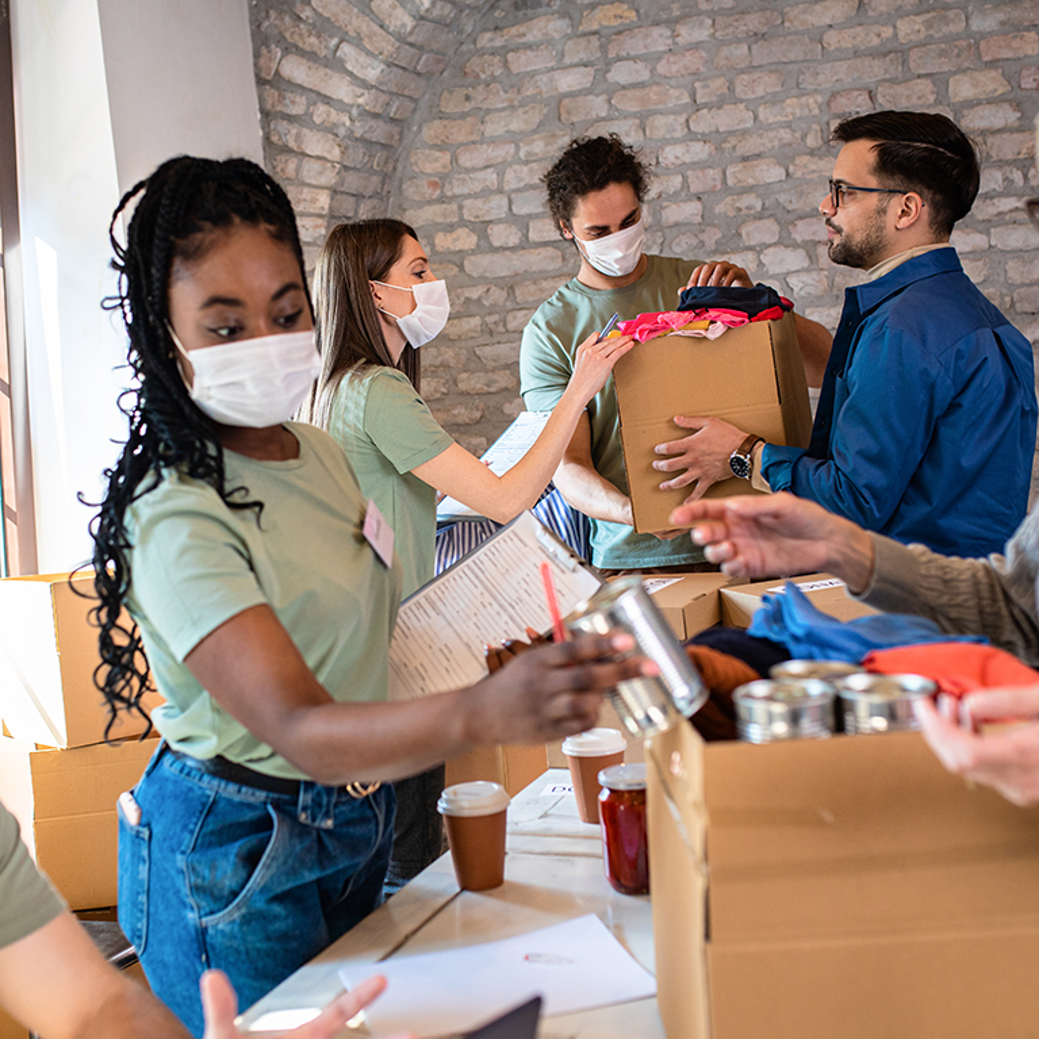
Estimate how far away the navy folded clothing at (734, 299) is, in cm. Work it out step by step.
Edge pixels: (677, 308), (792, 303)
True size: about 23.5 cm
Size in the image = sqrt((792 - 677)^2 + (308 - 303)^2) = 115 px
Focal length: about 1010 px
Distance from the camera = focal length * true size / size in the image = 1010 * 23.5 / 115 = 206.4 cm
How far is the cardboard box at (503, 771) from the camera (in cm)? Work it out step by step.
Edge pixels: (445, 768), (547, 768)
True size: about 21.1 cm
Size in the image = 547 - 445 = 102 px
Distance from the camera = focal length * true size / size in the image = 1010 * 21.1 / 102 = 208.9 cm
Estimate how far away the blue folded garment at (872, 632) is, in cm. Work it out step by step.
Edge pixels: (785, 588), (988, 643)
True size: about 17.5 cm
Size in the image = sqrt((988 - 785)^2 + (643 - 588)^2) = 210 px
Distance from the camera = focal length * true size / size in the image = 1010 * 17.5 / 210 = 84.2 cm
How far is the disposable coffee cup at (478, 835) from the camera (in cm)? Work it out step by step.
Edge pixels: (469, 781), (496, 887)
True size: about 12.0 cm
Size in the image = sqrt((496 - 469)^2 + (887 - 781)^2) = 109 px
Distance from the camera = focal length * true size / size in the image = 1010 * 12.0 / 109 = 111.2 cm
